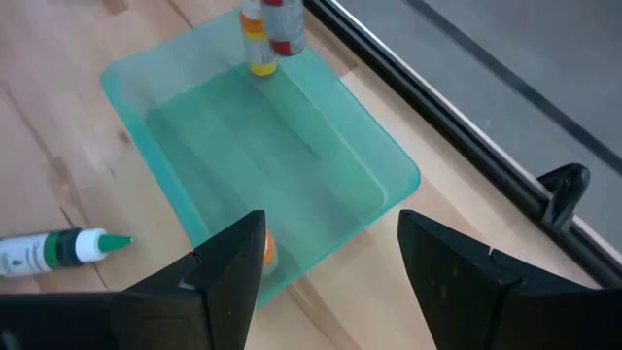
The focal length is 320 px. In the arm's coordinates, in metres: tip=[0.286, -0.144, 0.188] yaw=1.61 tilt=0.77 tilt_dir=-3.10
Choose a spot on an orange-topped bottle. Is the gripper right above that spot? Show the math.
Orange-topped bottle: at (255, 38)
Where the gripper would land: (322, 282)
Gap right in the picture ≈ -0.067 m
Gap up in the picture ≈ 0.219 m
Picture right, in the arm's axes = (cos(yaw), sin(yaw)) = (cos(1.61), sin(1.61)) = (-0.039, 0.999)
Picture up, in the arm's axes = (-sin(yaw), cos(yaw)) = (-0.999, -0.039)
Move = gap right × picture right + gap up × picture up = -0.067 × (-0.039, 0.999) + 0.219 × (-0.999, -0.039) = (-0.216, -0.075) m
Goal = tip + move = (0.286, -0.144) + (-0.216, -0.075) = (0.070, -0.219) m
Distance to move = √((-0.216)² + (-0.075)²) = 0.229 m
Lined up (within 0.02 m)? 0.229 ≥ 0.02, so no
